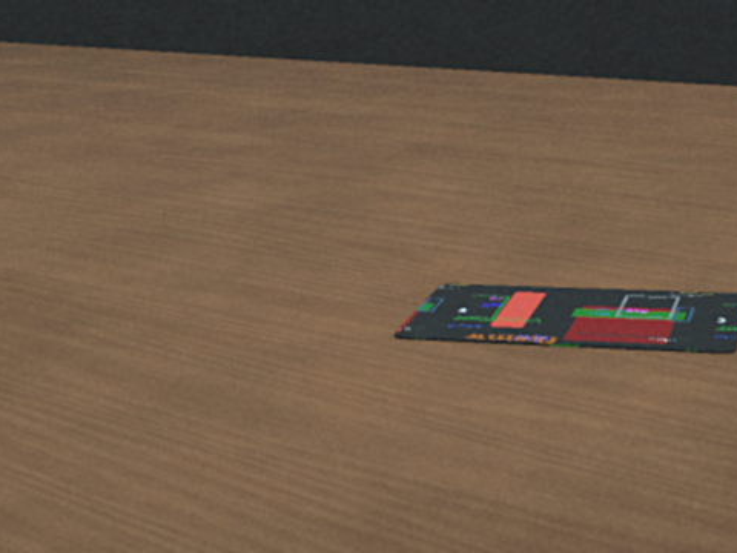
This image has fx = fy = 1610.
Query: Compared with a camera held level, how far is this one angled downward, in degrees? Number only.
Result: 14
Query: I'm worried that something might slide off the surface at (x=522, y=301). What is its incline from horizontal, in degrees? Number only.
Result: 0
